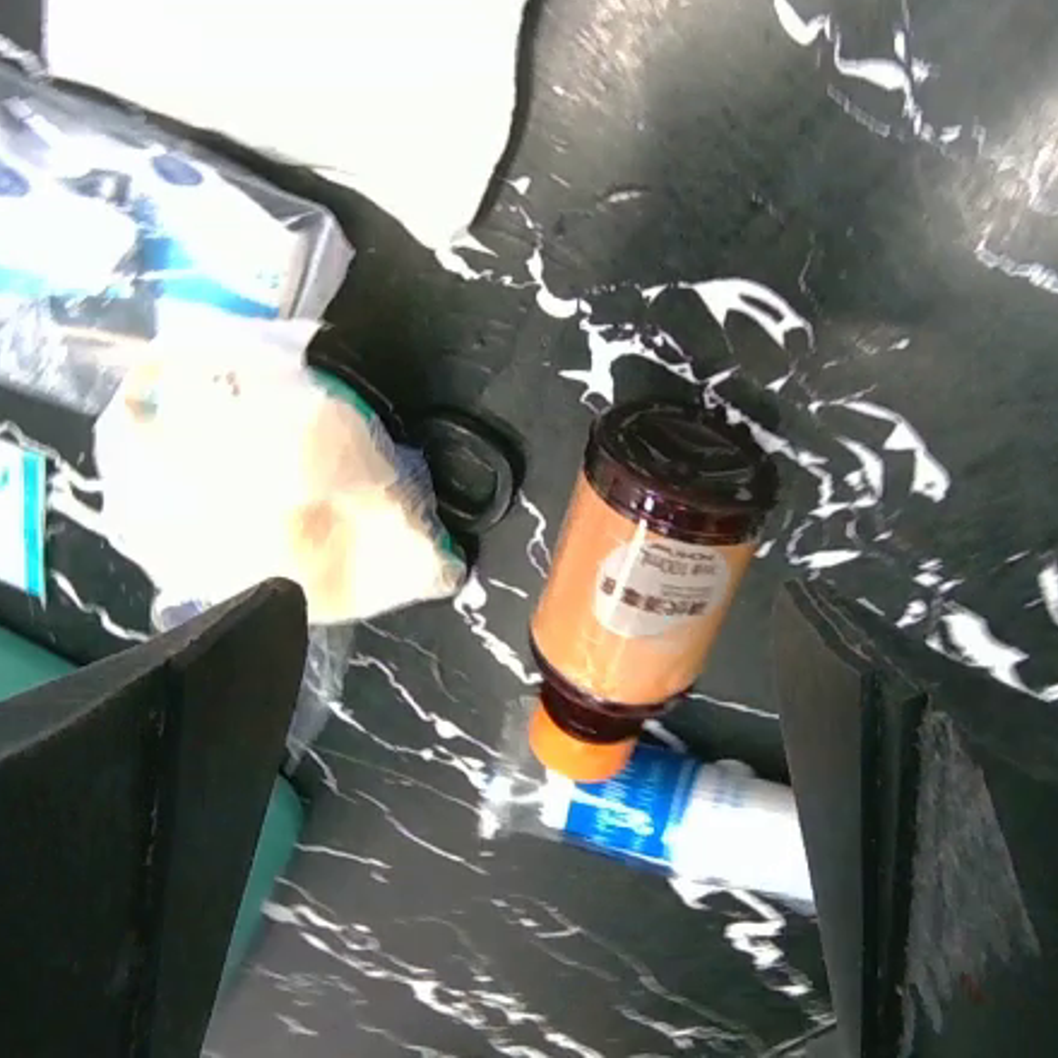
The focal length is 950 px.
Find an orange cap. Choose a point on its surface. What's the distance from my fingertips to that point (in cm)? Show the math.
Where the fingertips would meet: at (536, 596), depth ≈ 14.9 cm
Orange cap: at (590, 763), depth ≈ 24.7 cm
Forward = object depth - fingertip depth = 24.7 - 14.9 = 9.8 cm
Right of the fingertips ≈ 0.9 cm
Down from the fingertips ≈ 5.5 cm
Distance = √(forward² + right² + down²) = √(9.8² + 0.9² + 5.5²) = 11.3 cm
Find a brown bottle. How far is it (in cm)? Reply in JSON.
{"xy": [674, 486], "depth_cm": 19.6}
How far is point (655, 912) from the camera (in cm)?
32.5
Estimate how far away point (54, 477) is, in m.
0.29
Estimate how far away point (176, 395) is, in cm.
19.3
